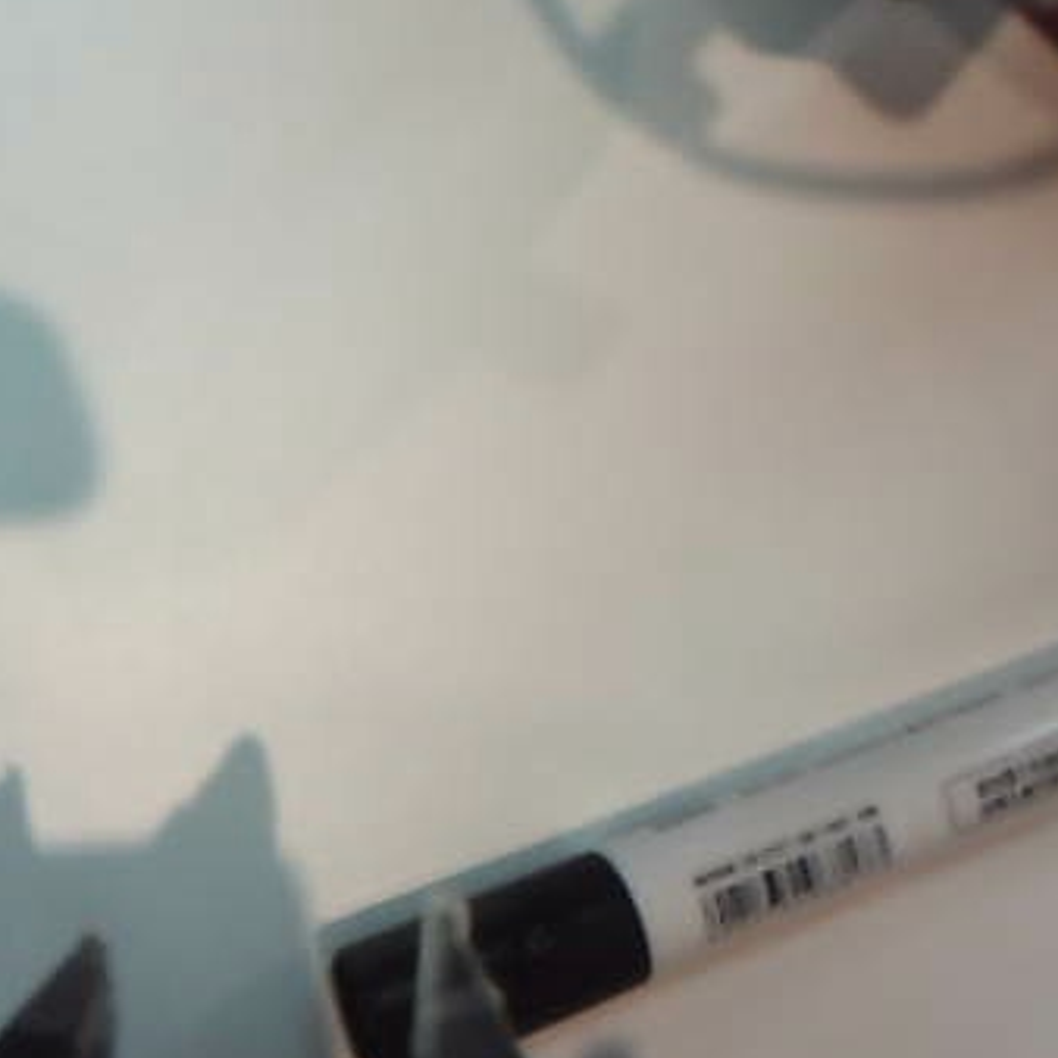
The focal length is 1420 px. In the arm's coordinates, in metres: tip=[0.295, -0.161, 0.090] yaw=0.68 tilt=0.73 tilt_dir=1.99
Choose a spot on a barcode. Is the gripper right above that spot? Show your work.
Barcode: pixel (824, 859)
Spot straight below the gripper: (193, 884)
Offset right in the image ≈ 0.068 m
Offset up in the image ≈ 0.003 m
Image right, in the arm's axes = (cos(yaw), sin(yaw)) = (cos(0.68), sin(0.68)) = (0.778, 0.629)
Image up, in the arm's axes = (-sin(yaw), cos(yaw)) = (-0.629, 0.778)
Move = offset right × image right + offset up × image up = 0.068 × (0.778, 0.629) + 0.003 × (-0.629, 0.778) = (0.051, 0.045) m
Target = tip + move = (0.295, -0.161) + (0.051, 0.045) = (0.346, -0.116) m
Distance to move = √(0.051² + 0.045²) = 0.068 m
Lined up (within 0.02 m)? 0.068 ≥ 0.02, so no
